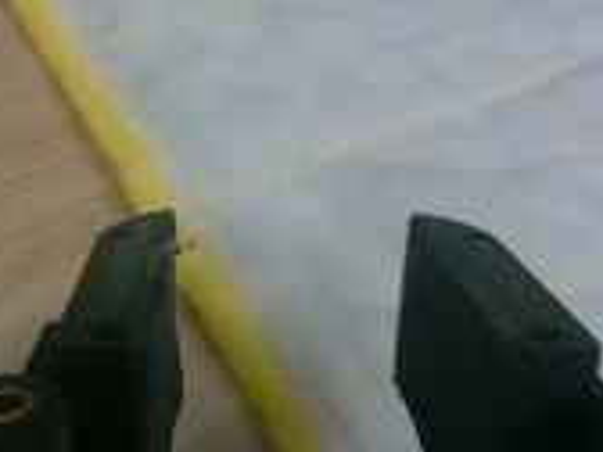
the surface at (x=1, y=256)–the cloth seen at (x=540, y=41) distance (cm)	13.2
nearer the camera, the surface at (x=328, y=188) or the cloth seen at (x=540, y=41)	surface at (x=328, y=188)
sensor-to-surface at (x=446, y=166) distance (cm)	16.5
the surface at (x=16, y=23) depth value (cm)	17.3
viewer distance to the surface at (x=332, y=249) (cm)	14.9
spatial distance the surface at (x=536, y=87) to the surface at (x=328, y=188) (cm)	5.8
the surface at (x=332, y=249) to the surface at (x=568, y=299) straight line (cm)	4.5
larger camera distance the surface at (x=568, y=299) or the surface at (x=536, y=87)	surface at (x=536, y=87)
